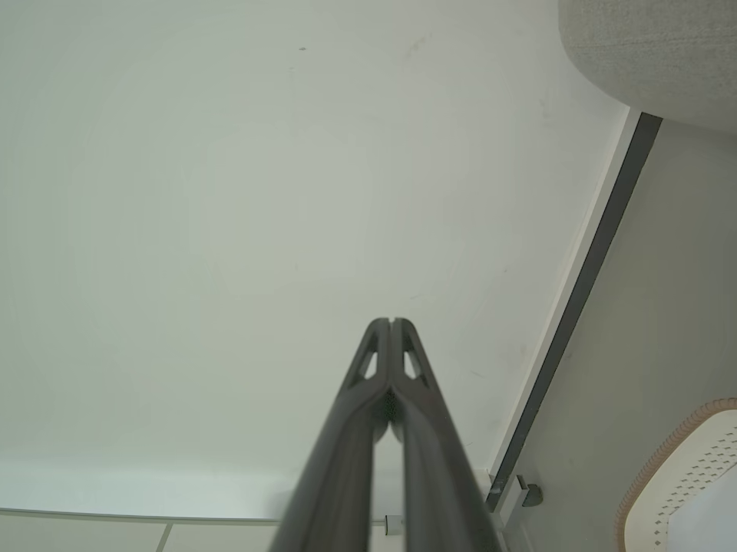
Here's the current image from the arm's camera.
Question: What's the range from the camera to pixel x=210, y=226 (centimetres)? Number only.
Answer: 70.3

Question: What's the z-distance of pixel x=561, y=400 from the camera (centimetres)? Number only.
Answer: 83.9

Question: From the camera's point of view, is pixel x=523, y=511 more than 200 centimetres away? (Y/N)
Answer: N.

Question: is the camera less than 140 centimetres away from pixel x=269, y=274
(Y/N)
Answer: Y.

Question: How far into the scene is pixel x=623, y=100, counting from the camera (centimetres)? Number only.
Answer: 34.8

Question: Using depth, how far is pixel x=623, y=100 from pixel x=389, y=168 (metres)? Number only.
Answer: 0.371

